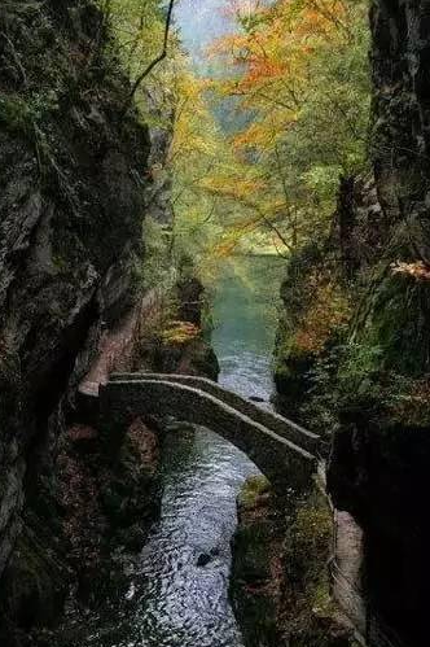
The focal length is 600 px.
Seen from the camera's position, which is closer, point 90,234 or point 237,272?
point 90,234

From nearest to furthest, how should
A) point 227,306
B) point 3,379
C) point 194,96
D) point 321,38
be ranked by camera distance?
point 3,379, point 321,38, point 194,96, point 227,306

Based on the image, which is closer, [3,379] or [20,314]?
[3,379]

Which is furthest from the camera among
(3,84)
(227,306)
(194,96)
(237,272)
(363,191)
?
(227,306)

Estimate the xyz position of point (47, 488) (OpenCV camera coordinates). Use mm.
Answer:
(-4290, 4205, 14832)

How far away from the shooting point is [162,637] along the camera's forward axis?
13458mm

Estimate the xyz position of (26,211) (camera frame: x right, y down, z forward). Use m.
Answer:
(-3.17, -1.85, 10.13)

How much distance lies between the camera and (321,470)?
15437 mm

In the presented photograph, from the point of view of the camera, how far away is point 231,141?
2634 cm

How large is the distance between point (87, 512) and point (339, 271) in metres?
10.4

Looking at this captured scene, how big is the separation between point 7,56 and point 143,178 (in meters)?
6.25

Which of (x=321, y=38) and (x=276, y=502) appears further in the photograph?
(x=321, y=38)

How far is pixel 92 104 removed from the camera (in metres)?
13.8

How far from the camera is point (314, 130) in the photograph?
19.0m

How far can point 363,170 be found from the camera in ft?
54.6

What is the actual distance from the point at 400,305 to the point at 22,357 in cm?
652

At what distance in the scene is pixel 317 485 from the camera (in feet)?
48.6

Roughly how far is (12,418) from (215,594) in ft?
30.0

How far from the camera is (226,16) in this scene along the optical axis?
27.9m

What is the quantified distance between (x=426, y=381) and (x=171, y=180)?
22825 millimetres

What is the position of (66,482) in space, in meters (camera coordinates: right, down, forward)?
(-4.16, 4.47, 16.31)

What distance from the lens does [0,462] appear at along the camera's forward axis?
8.38m

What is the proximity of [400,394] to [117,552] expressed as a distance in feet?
38.0
